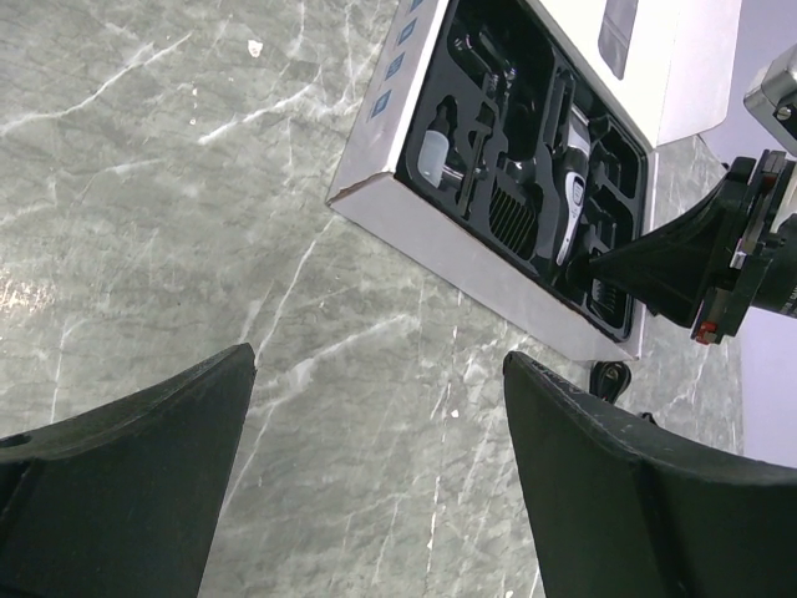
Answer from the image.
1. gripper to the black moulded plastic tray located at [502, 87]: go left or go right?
right
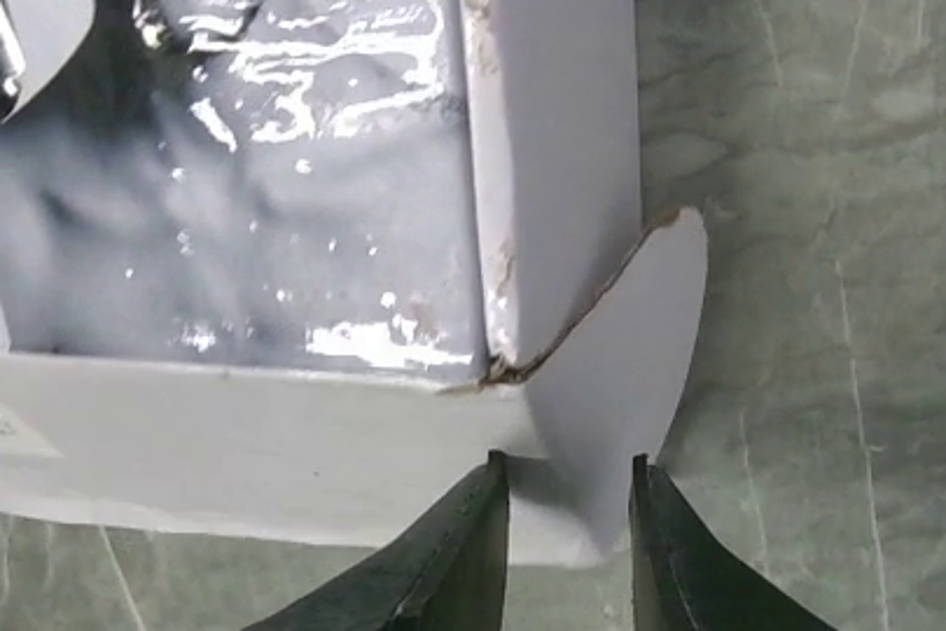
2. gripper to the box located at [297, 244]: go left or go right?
left
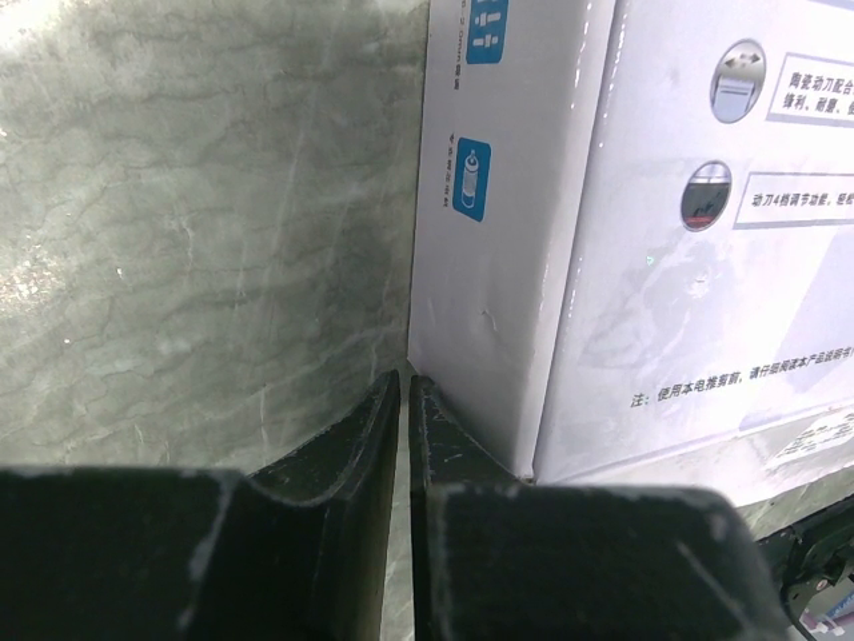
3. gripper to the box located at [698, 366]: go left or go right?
right
